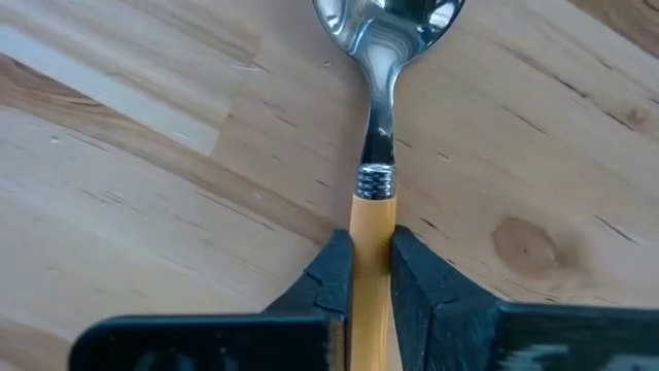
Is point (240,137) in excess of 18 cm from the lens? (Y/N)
N

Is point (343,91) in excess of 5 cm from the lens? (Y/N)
Y

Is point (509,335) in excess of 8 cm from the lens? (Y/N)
N

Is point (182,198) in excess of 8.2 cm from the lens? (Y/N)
Y

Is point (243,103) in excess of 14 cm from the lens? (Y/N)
N

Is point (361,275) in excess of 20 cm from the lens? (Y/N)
N

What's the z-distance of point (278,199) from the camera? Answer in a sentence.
Point (278,199) sits about 11.0 cm away.

